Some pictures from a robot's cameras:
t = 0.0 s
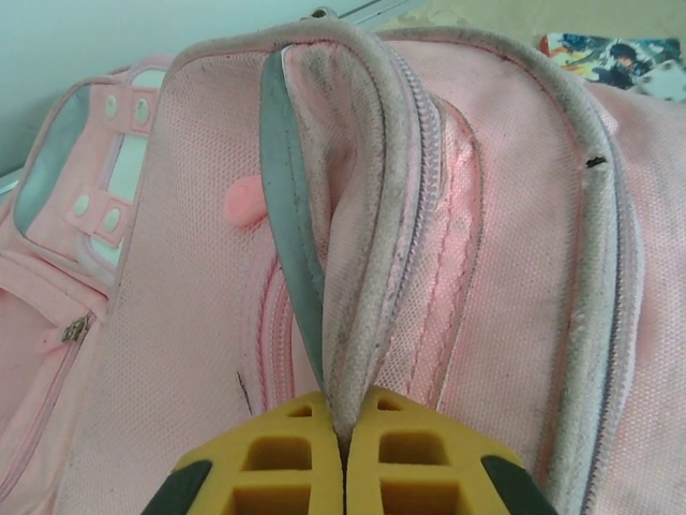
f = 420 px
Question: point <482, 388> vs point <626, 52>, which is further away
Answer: Point <626, 52>

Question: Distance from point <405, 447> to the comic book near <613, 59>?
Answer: ~571 millimetres

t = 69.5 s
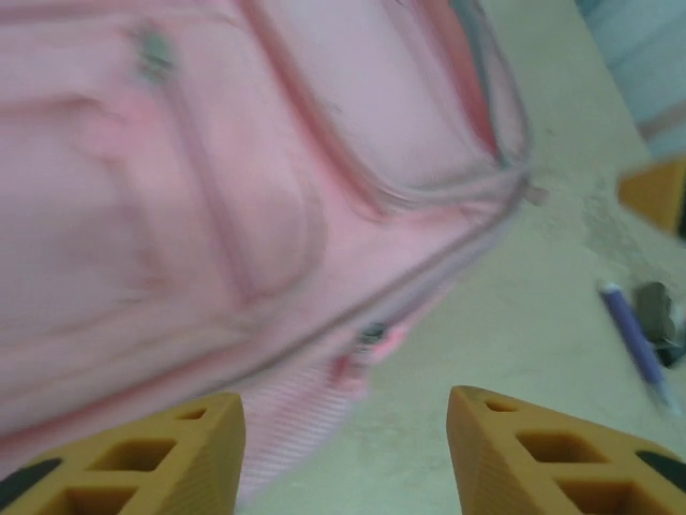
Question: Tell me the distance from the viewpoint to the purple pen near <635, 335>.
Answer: ~392 millimetres

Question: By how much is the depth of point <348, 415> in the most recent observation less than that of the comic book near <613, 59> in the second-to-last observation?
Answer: 235 millimetres

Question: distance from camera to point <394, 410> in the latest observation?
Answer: ~259 millimetres

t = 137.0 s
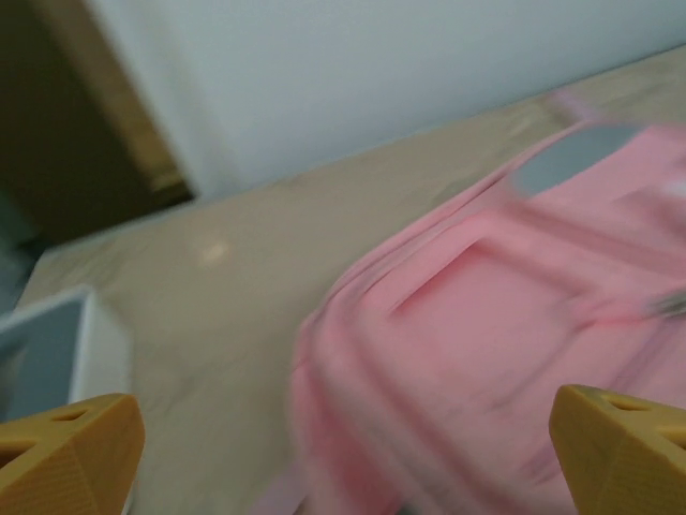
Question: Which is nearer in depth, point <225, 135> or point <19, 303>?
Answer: Point <19, 303>

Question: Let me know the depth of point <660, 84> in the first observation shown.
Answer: ~463 millimetres

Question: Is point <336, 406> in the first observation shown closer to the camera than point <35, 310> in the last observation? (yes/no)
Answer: Yes

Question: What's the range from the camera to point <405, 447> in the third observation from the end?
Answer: ~73 millimetres

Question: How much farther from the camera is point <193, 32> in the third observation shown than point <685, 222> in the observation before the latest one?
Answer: 282 millimetres

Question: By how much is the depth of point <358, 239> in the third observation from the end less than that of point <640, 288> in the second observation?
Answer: 354 millimetres

